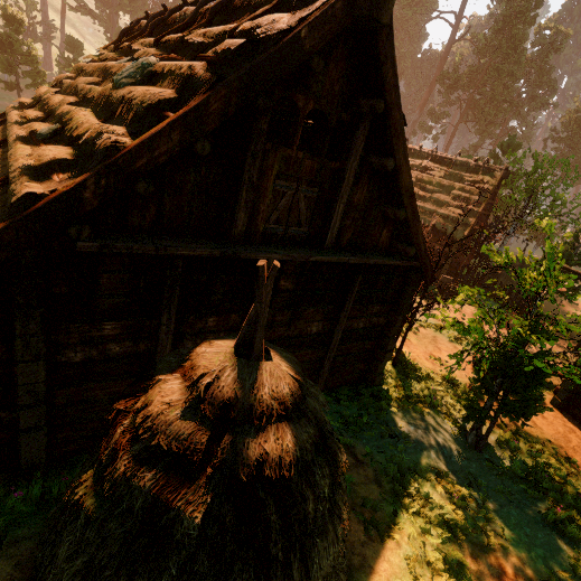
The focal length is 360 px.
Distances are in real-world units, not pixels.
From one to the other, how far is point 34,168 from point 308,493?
210 inches

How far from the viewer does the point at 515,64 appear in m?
46.3

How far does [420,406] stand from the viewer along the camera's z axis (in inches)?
380

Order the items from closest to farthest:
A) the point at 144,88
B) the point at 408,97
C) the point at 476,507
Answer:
the point at 144,88 → the point at 476,507 → the point at 408,97

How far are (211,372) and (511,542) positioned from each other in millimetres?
7101

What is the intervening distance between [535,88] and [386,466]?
6609cm

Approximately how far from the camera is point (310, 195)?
6.66 metres

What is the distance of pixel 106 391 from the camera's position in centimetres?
568

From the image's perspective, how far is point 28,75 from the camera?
33512 mm

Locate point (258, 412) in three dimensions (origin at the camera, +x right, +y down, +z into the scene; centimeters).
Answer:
(-26, 100, 291)

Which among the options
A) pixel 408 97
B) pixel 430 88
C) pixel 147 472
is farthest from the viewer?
pixel 408 97

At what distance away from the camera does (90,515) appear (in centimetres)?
291

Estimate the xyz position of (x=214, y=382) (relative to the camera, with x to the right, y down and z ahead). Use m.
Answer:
(-0.63, 0.77, 2.98)

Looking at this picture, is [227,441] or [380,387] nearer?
[227,441]

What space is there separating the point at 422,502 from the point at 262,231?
19.4ft

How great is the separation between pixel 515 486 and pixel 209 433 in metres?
8.46

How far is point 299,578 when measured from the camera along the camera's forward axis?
9.68ft

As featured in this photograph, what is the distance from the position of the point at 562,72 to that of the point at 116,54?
327 ft

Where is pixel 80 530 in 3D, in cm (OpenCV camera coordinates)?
(-172, 197, 293)

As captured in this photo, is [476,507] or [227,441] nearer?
[227,441]

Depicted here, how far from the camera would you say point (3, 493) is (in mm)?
4853

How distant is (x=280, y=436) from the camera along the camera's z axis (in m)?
2.93
